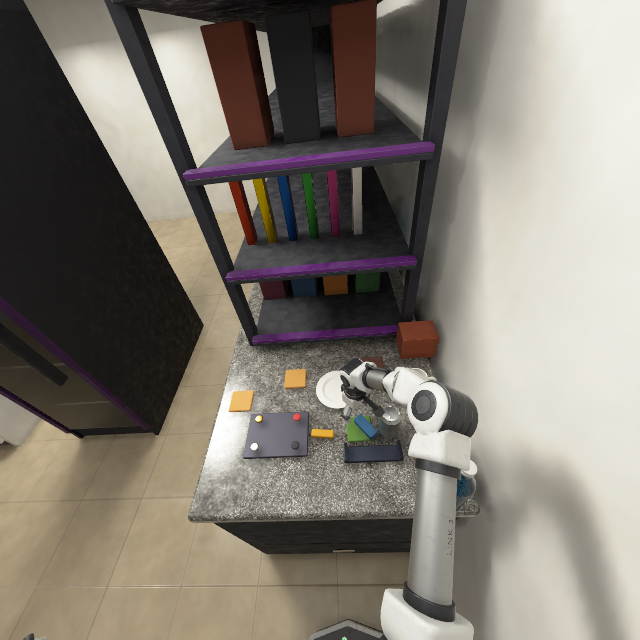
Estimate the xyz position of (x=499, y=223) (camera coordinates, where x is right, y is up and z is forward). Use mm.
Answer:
(420, 226, 665)

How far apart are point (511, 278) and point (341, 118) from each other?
72.0cm

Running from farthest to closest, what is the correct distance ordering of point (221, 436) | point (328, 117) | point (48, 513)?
point (48, 513)
point (328, 117)
point (221, 436)

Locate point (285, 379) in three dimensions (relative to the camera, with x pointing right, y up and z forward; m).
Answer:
(-0.142, -0.245, 1.168)

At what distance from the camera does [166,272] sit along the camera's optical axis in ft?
7.53

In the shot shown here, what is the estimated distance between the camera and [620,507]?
0.41m

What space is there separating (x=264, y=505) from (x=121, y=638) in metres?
1.30

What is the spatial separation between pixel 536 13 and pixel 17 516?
3.14 metres

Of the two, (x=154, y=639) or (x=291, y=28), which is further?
(x=154, y=639)

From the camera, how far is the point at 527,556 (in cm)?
65.3

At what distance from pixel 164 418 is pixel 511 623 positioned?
7.130 ft

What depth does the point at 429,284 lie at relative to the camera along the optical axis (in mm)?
1210

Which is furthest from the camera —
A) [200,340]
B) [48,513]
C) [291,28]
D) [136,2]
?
[200,340]

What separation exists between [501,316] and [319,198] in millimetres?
1121

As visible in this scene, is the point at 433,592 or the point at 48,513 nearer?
the point at 433,592

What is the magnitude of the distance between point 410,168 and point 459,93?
0.56 meters

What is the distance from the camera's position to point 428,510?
43.8cm

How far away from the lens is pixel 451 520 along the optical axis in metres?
0.43

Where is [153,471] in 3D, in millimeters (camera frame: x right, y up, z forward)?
(-1101, -1002, 1880)

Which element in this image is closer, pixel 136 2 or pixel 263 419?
pixel 136 2

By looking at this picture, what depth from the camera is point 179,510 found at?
1700 mm

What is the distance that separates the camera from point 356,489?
0.87 m

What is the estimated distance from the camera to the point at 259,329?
134.3 cm
